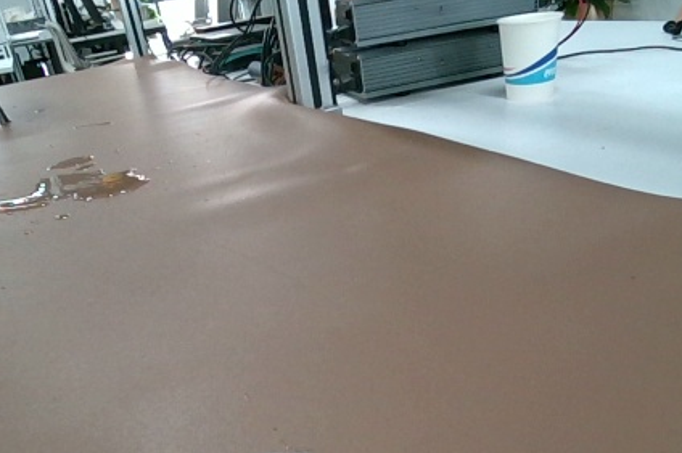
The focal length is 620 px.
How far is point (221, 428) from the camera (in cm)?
24.0
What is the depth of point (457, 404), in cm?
23.3
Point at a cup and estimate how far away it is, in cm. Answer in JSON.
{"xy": [529, 36], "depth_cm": 65.0}
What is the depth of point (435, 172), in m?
0.476
